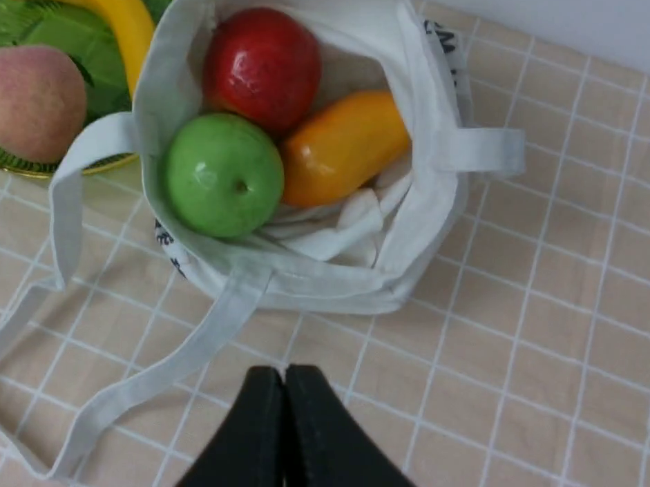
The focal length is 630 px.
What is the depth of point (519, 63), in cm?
53.0
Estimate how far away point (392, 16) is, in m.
0.387
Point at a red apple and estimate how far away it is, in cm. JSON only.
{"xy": [263, 68], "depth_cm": 39.1}
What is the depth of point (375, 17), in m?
0.393
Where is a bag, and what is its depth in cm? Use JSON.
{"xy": [336, 258], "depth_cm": 43.9}
